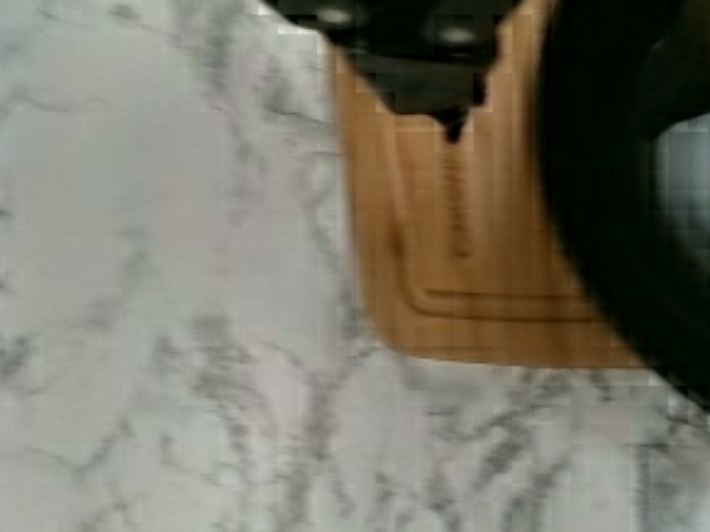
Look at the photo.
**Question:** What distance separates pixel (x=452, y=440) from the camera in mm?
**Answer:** 276 millimetres

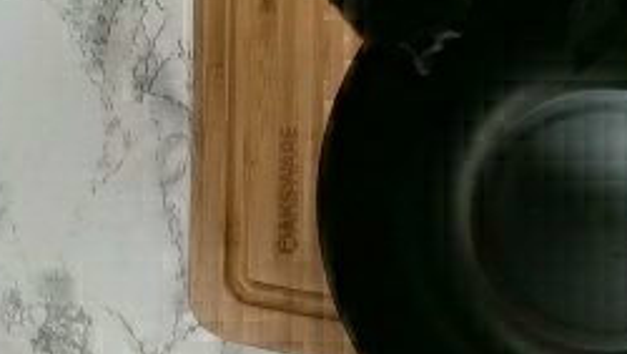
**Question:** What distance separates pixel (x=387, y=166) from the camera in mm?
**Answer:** 254 millimetres

